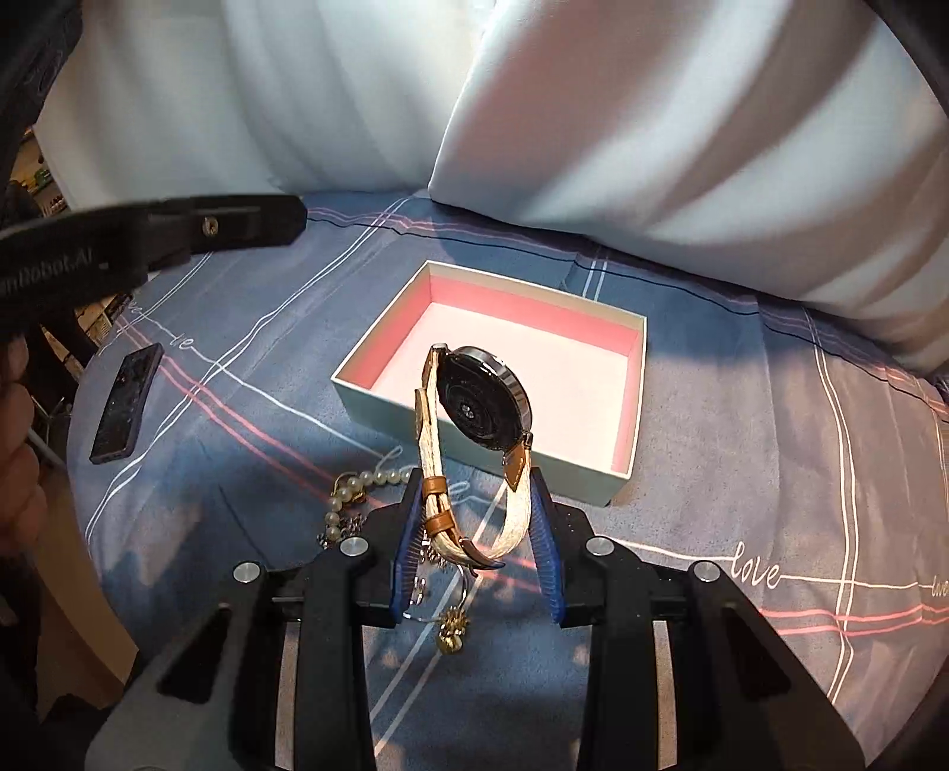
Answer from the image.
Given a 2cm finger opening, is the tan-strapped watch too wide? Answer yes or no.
Yes.

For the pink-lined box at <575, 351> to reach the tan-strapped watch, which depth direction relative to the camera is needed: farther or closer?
Closer.

